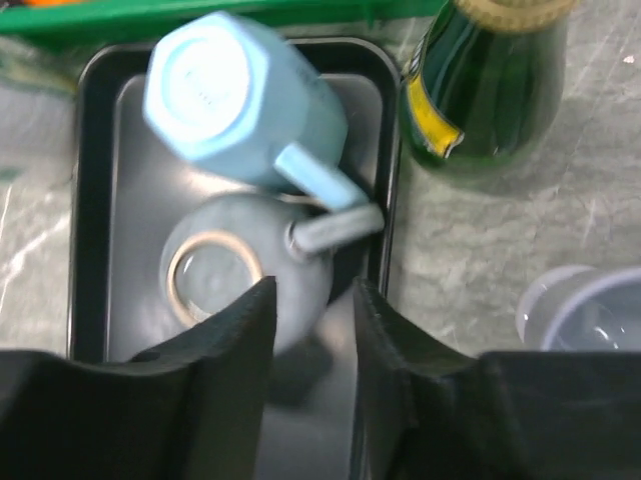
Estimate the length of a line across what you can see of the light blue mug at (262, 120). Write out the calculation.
Real size ≈ 6.9 cm
Edge pixels: (243, 182), (286, 43)
Size in the image = √((286 − 243)² + (182 − 43)²) = 145 px
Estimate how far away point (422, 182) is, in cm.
25.3
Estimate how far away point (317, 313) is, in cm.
21.1
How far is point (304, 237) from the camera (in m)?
0.196
